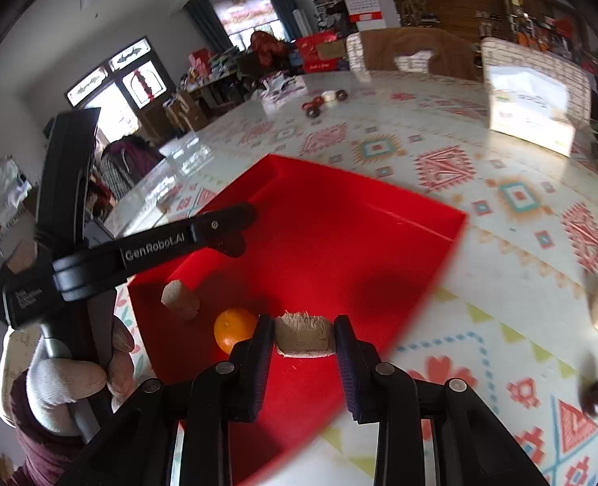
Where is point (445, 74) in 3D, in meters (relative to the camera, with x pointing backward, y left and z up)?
(-0.554, -0.469, 0.558)

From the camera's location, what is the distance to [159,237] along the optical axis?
0.100m

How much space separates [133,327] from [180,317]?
91 mm

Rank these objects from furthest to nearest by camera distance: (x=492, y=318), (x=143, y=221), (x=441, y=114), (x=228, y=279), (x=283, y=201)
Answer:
(x=143, y=221) → (x=441, y=114) → (x=283, y=201) → (x=228, y=279) → (x=492, y=318)

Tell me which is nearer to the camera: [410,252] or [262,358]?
[262,358]

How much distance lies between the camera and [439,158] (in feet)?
0.793

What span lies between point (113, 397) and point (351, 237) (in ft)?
0.726

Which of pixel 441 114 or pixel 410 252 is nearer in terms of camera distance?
pixel 410 252

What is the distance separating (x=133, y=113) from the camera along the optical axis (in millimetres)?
3467

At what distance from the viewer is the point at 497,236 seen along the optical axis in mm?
158

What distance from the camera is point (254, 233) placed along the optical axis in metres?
0.252

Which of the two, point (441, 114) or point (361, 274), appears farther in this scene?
point (441, 114)

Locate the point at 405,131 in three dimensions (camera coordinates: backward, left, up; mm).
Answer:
(-298, -148, 158)

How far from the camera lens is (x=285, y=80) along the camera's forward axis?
0.696 metres

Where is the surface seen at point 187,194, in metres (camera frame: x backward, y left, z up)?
(-0.389, 0.191, 0.086)

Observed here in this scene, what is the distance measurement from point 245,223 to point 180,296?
3.33 inches

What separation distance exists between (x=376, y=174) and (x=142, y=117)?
5178 mm

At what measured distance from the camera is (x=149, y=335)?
184mm

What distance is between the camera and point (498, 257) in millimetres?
148

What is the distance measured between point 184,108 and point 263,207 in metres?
4.386

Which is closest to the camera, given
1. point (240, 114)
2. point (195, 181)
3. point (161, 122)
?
point (195, 181)

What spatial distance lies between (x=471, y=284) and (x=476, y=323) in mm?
31

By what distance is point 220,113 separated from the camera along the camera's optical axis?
11.820ft
